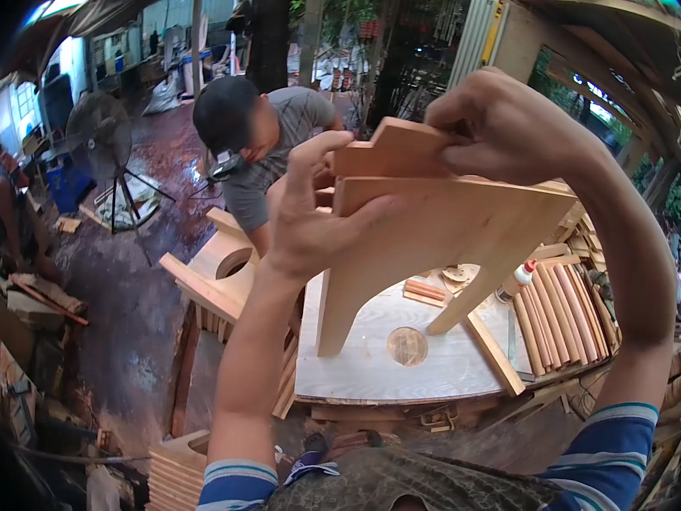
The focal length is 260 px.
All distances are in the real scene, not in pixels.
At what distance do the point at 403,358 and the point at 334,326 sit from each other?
277 mm

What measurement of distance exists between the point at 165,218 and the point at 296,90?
6.912 ft

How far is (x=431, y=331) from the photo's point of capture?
681 mm

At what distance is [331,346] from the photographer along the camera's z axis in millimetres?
560

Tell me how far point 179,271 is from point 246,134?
2.097ft

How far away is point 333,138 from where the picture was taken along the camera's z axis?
6.91 inches

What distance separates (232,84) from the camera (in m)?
0.462

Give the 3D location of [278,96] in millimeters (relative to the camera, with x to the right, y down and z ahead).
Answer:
(-207, -506, 715)

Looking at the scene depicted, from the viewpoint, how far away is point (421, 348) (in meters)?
0.669

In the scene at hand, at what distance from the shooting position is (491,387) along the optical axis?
58.7 centimetres

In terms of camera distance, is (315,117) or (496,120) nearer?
(496,120)

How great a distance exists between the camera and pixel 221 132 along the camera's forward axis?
0.520 metres

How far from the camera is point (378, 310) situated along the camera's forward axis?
73.9 centimetres

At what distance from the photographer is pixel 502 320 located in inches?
29.16

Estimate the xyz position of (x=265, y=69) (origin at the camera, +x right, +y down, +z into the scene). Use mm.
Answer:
(-657, -1538, 1718)

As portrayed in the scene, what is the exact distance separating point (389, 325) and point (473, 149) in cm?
60.7

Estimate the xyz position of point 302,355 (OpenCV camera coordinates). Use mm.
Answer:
(-96, 248, 615)

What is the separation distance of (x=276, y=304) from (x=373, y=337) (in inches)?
19.27

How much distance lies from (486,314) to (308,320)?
56.3 cm
